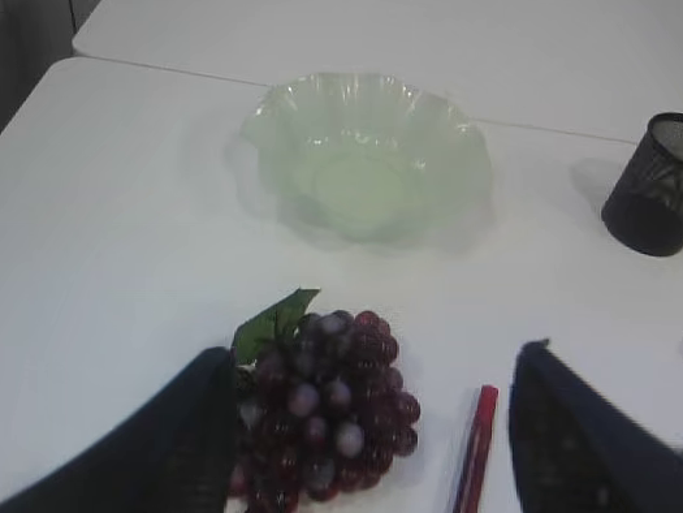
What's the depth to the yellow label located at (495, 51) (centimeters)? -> no yellow label in view
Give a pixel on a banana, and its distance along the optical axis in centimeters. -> can't see any banana
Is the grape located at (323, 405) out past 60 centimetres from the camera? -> no
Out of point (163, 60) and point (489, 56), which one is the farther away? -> point (489, 56)
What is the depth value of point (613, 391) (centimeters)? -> 47.2 centimetres
